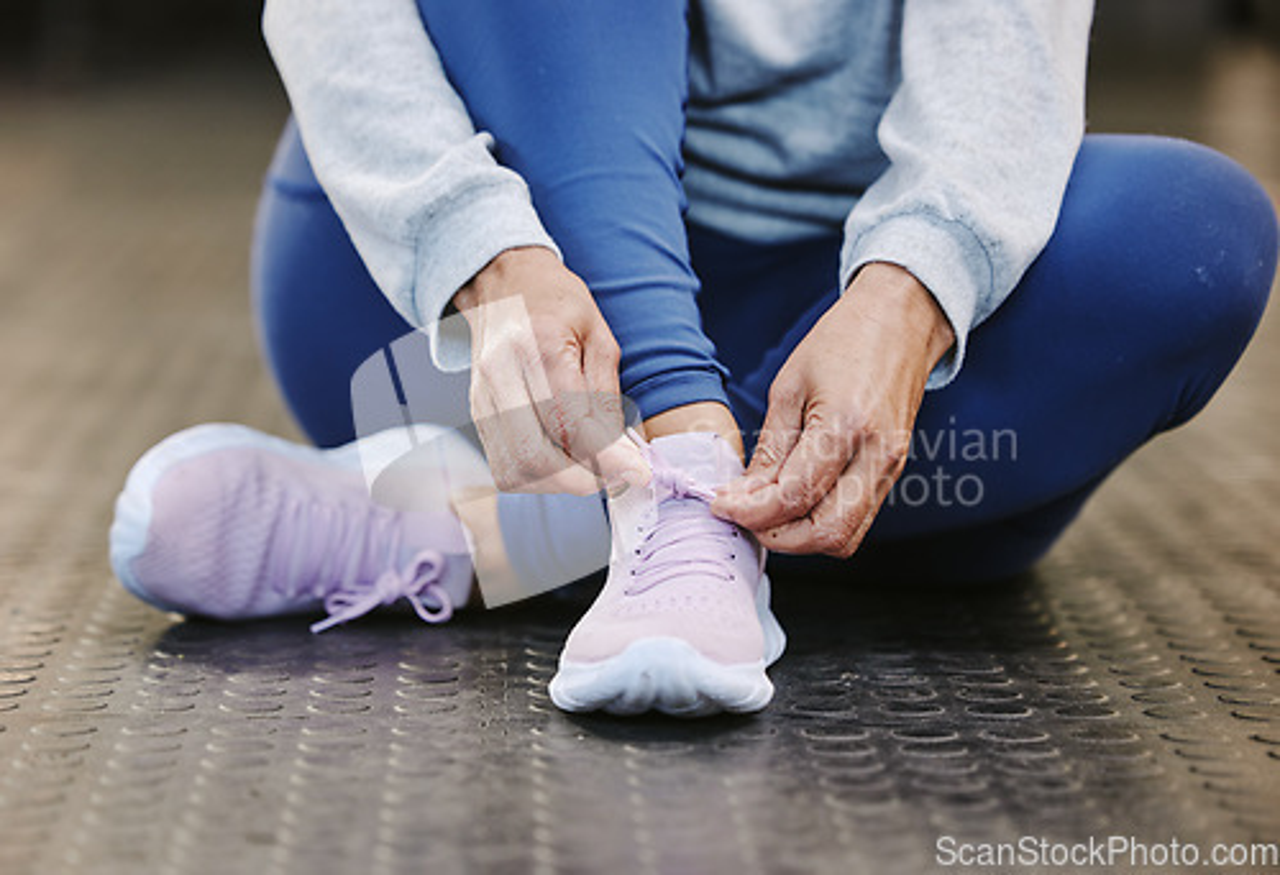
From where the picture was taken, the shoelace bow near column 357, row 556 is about 1.51 meters away.
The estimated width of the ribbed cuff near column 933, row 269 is 0.08 meters.
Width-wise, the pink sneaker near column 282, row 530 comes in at 0.11 meters.
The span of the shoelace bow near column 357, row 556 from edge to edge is 0.08 meters.
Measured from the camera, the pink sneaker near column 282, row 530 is 1.50 meters away.
